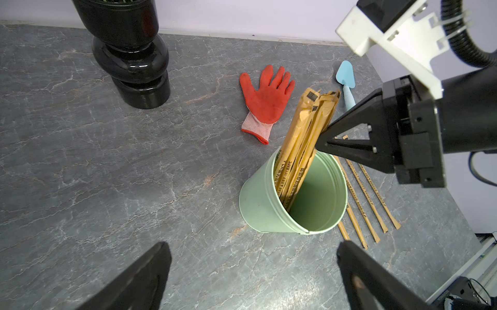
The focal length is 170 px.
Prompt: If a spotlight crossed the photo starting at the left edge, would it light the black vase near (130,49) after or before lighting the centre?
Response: Before.

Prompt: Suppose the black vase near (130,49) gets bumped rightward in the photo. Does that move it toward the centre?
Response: Yes.

